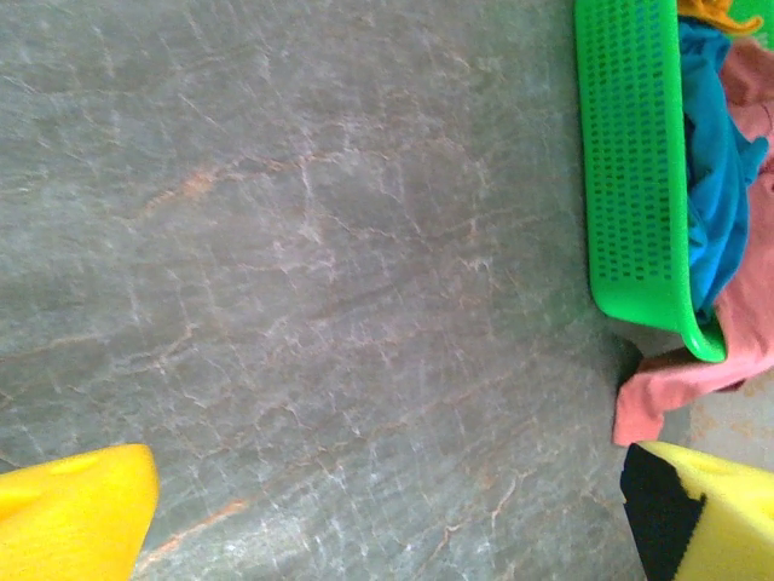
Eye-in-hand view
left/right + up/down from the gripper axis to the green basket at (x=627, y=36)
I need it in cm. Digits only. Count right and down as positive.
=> [+18.9, -9.1]
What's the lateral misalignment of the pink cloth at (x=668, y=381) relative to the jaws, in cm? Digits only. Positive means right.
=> +26.1
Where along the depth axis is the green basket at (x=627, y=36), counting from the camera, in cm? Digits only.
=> 37.4
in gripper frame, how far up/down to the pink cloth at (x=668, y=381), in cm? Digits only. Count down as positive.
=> +19.5
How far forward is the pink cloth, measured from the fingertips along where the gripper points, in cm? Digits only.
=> 29.4
